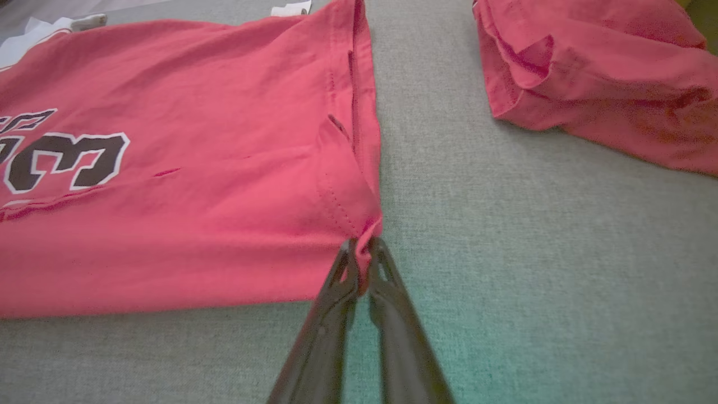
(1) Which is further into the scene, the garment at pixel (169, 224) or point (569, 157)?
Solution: point (569, 157)
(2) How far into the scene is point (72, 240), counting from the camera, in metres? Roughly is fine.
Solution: 0.13 metres
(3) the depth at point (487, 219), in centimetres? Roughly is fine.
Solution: 14 centimetres
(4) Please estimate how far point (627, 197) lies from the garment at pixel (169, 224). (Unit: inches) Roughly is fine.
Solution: 9 inches
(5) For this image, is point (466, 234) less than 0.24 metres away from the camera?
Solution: yes
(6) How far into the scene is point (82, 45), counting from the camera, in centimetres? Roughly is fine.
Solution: 20 centimetres
